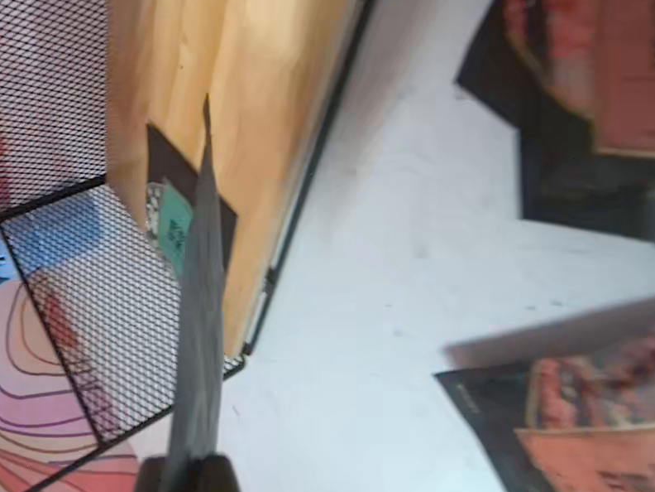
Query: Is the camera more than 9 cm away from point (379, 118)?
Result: Yes.
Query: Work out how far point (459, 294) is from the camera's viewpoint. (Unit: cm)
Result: Depth: 20.7 cm.
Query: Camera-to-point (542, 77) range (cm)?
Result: I'd say 15.3 cm.
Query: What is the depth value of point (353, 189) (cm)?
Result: About 22.3 cm.
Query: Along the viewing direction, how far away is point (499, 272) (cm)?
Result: Around 19.2 cm.
